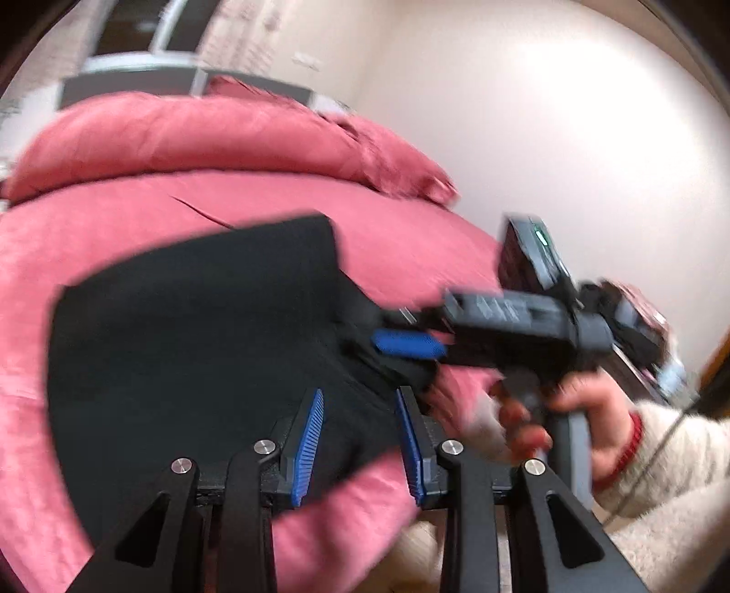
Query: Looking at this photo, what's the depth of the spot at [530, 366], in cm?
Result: Approximately 16.5 centimetres.
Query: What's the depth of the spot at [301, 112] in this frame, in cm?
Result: Approximately 75.8 centimetres.
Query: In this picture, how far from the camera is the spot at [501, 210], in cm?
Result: Approximately 162.5 centimetres.
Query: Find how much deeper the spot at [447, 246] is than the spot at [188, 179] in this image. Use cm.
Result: Approximately 24.4 centimetres.
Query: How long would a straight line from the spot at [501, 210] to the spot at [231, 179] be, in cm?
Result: Approximately 169.7 centimetres.
